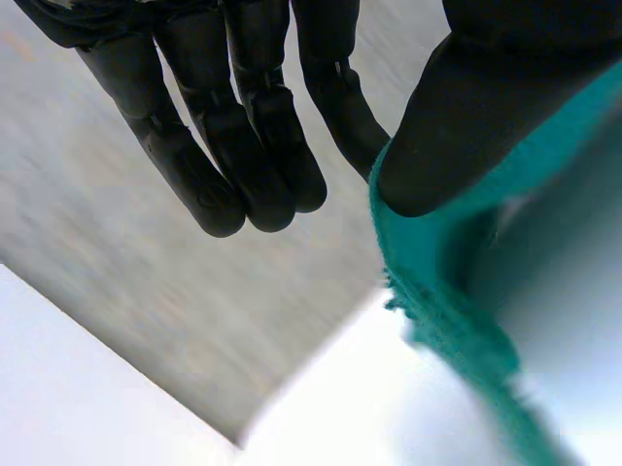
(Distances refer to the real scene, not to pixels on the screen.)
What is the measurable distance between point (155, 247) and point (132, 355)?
0.526 ft

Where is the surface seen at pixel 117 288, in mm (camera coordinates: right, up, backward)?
(-268, -72, -521)

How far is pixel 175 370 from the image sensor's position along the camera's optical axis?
55.1 centimetres

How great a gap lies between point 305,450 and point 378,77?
1.619ft

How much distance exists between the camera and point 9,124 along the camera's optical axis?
0.454 meters

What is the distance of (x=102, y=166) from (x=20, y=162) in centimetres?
9.2

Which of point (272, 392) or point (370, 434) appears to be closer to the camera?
point (370, 434)

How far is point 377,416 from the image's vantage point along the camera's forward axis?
391 millimetres

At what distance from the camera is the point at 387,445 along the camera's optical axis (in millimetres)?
354

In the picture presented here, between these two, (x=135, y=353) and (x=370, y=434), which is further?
(x=135, y=353)

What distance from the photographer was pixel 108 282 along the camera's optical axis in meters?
0.517

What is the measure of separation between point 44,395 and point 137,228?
0.717ft

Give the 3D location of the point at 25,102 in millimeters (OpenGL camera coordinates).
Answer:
(-343, 161, -453)

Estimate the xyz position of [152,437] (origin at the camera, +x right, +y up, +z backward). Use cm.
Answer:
(-20.2, -25.4, -47.7)

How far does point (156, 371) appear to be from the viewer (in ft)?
1.790

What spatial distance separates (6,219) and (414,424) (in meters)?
0.533

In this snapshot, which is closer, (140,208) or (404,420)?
(404,420)

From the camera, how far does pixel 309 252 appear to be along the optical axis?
56.1 cm

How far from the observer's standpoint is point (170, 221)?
51.9 centimetres

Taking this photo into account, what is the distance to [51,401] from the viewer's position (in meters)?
0.422

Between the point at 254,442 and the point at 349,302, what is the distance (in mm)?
244
